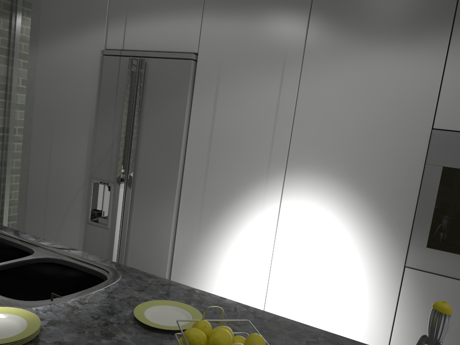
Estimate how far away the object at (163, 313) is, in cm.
139.1
